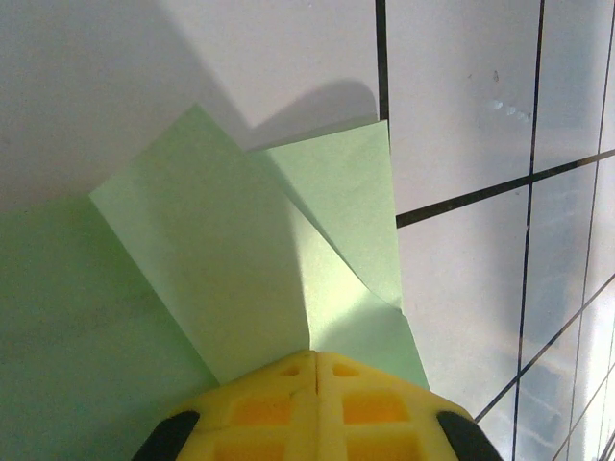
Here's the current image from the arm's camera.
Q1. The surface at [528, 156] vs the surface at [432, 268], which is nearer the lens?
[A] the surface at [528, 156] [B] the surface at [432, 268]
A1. B

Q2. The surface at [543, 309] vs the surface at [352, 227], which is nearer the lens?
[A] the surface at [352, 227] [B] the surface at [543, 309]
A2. A

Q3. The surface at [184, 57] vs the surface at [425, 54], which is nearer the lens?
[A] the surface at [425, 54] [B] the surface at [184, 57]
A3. B

